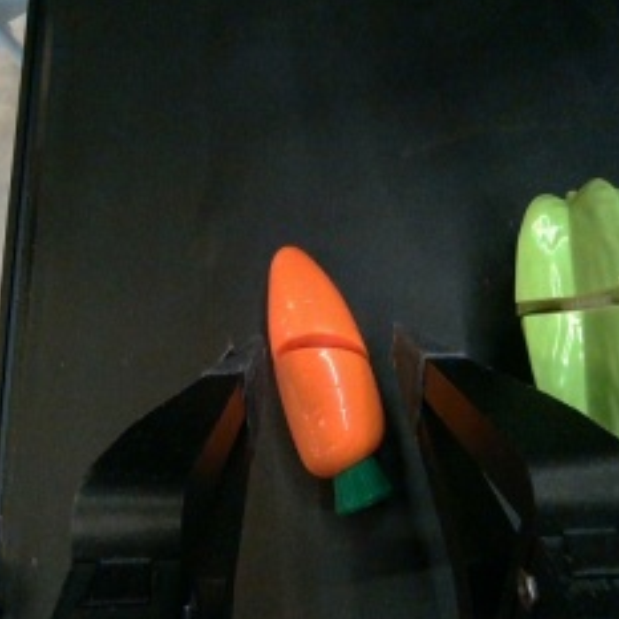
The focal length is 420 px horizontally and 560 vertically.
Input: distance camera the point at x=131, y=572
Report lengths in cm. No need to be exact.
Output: about 7 cm
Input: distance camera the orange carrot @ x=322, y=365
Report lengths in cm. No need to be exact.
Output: about 14 cm
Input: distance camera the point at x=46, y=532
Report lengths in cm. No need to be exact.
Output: about 17 cm
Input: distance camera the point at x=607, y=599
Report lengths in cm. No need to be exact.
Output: about 6 cm
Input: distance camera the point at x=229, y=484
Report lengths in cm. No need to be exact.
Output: about 11 cm
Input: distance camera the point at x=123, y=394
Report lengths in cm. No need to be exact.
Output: about 18 cm
